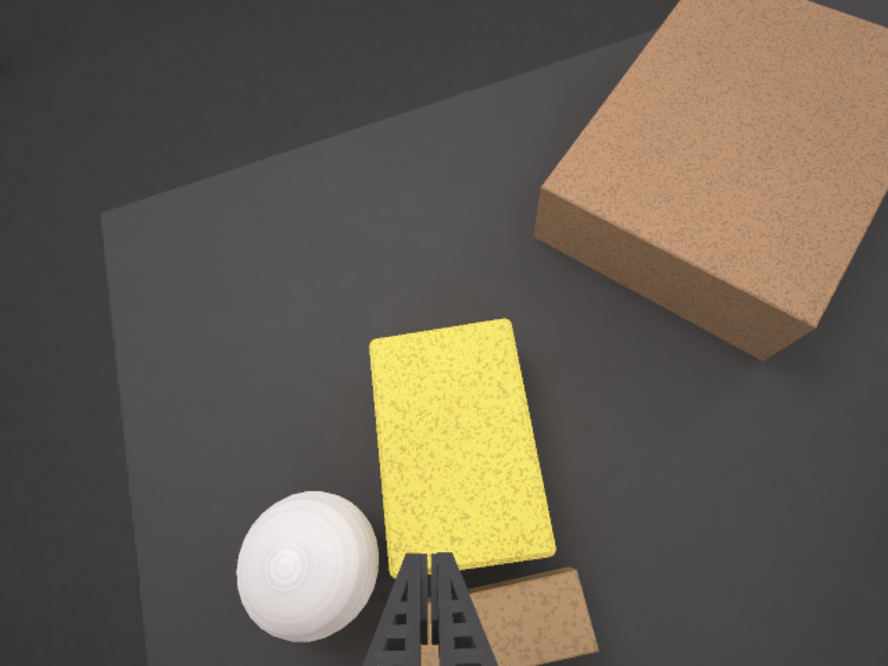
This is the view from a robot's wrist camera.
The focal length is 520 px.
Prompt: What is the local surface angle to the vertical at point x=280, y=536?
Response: approx. 67 degrees

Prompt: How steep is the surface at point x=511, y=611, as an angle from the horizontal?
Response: approx. 0 degrees

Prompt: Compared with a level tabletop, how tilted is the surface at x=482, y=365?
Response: approx. 0 degrees

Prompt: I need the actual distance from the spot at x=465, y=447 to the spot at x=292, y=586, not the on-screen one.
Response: approx. 3.3 inches

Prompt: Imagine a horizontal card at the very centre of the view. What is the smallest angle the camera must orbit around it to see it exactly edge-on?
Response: approx. 69 degrees

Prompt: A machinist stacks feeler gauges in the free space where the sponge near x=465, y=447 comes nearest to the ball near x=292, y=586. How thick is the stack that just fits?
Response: approx. 0.2 inches

